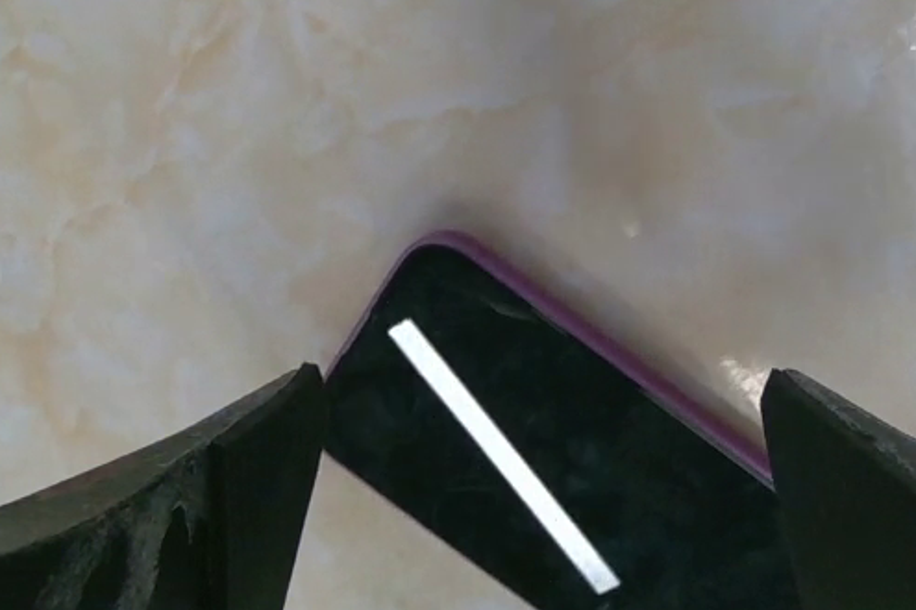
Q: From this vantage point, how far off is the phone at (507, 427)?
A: 0.191m
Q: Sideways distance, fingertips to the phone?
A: 0.010m to the left
